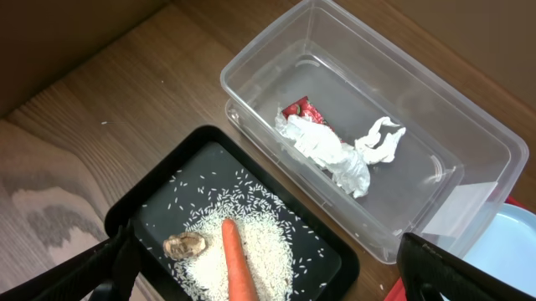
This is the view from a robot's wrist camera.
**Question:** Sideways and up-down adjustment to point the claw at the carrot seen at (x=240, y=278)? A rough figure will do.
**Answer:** 3 cm to the left and 20 cm down in the gripper's frame.

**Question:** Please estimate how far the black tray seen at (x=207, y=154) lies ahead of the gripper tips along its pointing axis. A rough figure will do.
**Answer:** The black tray seen at (x=207, y=154) is 28 cm ahead.

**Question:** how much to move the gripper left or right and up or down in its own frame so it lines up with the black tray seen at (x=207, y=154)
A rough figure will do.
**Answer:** In the gripper frame, pointing the fingers straight at the black tray seen at (x=207, y=154) calls for a shift of 9 cm to the left and 10 cm down.

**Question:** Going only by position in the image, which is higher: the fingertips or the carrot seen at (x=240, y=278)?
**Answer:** The fingertips are higher in the image.

